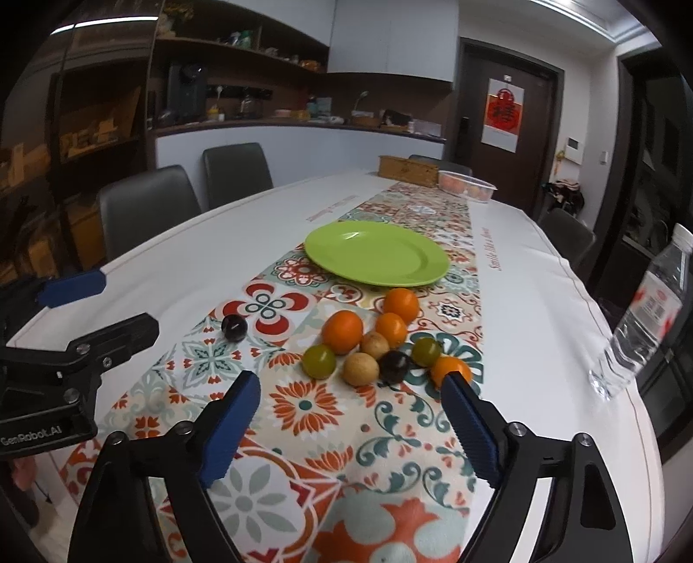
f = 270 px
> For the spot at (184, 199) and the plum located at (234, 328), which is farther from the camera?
spot at (184, 199)
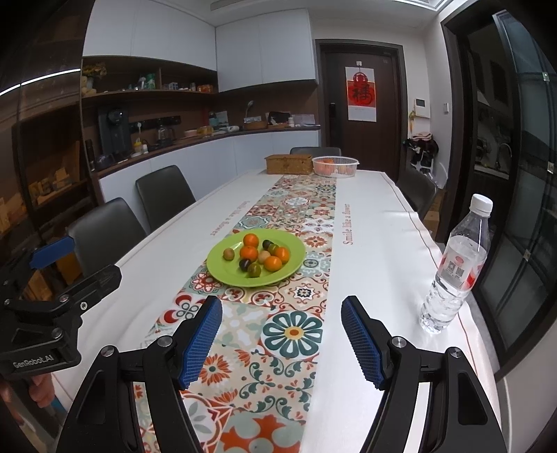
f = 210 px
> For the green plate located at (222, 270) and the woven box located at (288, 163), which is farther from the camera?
woven box
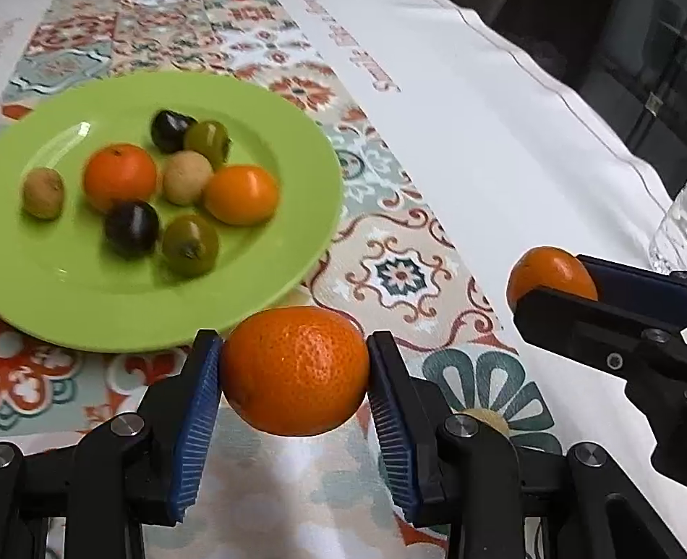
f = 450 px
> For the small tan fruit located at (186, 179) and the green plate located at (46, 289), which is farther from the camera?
small tan fruit
